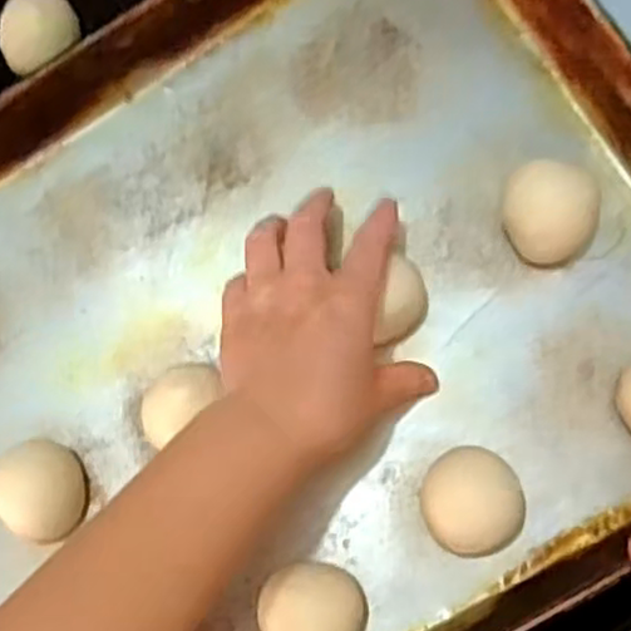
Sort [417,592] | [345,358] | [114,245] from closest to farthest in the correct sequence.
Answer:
[345,358] → [417,592] → [114,245]

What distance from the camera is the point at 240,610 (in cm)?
46.0

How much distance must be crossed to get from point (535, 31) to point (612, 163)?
92 mm

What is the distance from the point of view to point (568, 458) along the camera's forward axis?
469 millimetres

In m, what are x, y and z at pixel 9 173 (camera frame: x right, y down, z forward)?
(-0.195, -0.088, 0.537)

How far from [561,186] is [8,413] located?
342 millimetres

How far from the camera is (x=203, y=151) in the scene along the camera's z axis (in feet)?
1.749

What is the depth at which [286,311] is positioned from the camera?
1.392 feet

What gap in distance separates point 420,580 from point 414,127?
26.9cm

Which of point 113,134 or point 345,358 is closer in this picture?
point 345,358

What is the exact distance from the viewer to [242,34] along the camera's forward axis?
1.814 feet

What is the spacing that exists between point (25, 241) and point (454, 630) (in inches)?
13.69

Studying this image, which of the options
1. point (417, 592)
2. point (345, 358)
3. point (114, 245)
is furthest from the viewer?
point (114, 245)

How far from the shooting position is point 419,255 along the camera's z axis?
0.508m

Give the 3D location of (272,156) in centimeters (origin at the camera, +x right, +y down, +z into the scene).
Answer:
(-2.7, -9.4, 52.9)

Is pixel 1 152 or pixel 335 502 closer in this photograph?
pixel 335 502

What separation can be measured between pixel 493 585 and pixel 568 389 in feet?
0.387

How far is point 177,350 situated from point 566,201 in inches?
9.16

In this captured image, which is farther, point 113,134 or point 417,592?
point 113,134

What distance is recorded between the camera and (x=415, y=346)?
494 millimetres

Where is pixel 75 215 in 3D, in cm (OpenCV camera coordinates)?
(-15.0, -6.1, 52.7)

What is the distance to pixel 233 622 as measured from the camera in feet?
1.505

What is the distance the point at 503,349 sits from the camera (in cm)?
49.1
